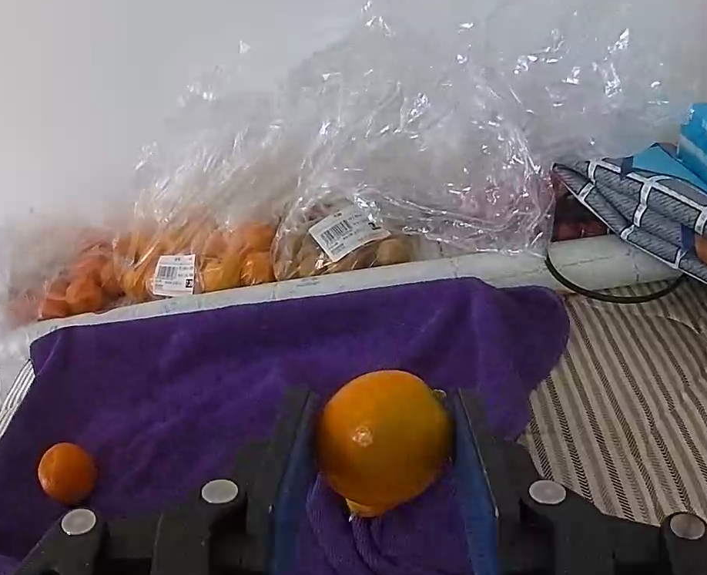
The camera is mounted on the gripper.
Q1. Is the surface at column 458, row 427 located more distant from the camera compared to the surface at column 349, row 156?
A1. No

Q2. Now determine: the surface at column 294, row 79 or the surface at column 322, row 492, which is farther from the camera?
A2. The surface at column 294, row 79

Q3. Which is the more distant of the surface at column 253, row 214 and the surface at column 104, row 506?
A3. The surface at column 253, row 214

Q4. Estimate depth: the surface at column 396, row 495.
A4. 4.1 inches

